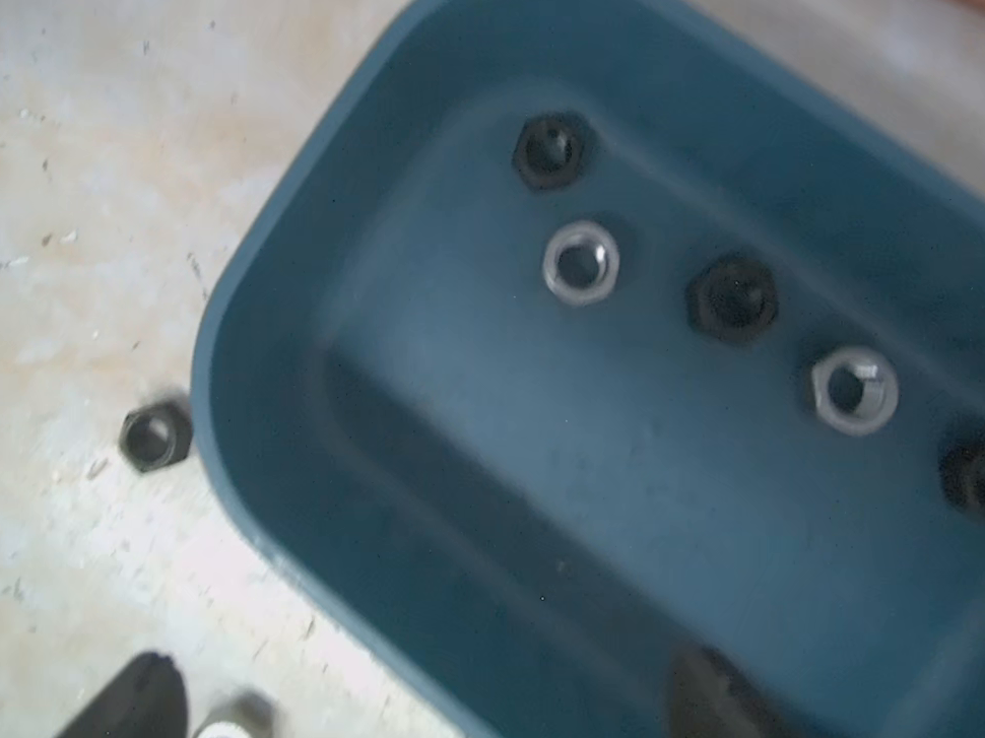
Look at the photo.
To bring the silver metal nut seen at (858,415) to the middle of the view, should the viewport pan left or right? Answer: right
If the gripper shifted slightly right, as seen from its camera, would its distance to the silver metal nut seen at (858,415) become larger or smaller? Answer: smaller
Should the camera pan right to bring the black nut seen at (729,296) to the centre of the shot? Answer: yes
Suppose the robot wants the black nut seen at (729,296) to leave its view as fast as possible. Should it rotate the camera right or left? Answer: left
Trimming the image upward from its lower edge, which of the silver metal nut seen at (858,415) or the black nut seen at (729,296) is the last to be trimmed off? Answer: the black nut
